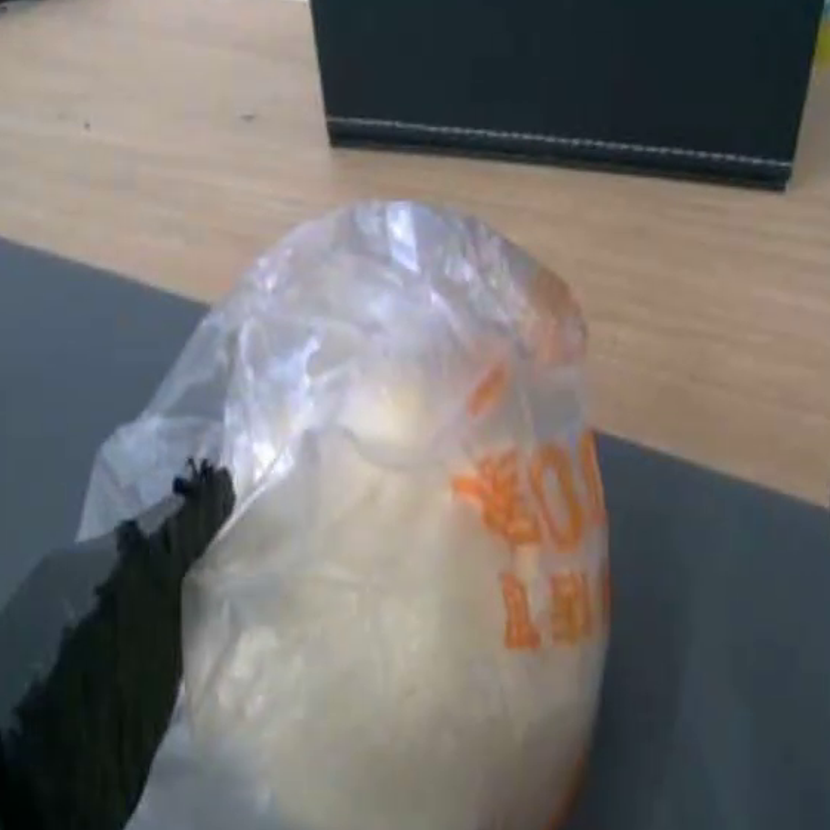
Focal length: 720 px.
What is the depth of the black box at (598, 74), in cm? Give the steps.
Physical span ≈ 19.9 cm
Edges: (321, 74), (808, 74)
Span in the image = 808 - 321 = 487 px
Distance = focal length · physical span / span in the image = 720 · 19.9 / 487 = 29.4 cm
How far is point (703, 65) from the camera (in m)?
0.273
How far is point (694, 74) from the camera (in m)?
0.276
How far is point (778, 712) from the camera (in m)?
0.153
